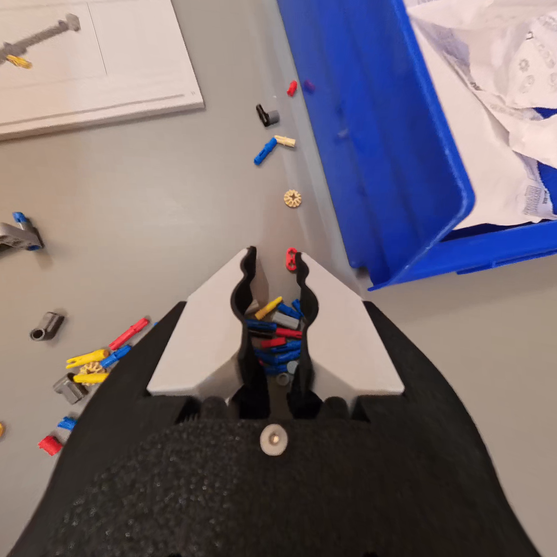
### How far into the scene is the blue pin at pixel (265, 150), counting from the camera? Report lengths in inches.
It's 6.6 in away.

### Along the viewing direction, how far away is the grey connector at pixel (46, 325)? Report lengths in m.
It's 0.128 m away.

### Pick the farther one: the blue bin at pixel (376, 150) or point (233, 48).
Point (233, 48) is further away.

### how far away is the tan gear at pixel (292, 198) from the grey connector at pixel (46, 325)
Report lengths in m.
I'd say 0.166 m.

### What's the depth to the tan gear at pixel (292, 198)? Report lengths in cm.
Close to 17.0 cm.

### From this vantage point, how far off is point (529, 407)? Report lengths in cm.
16.2 cm, roughly.

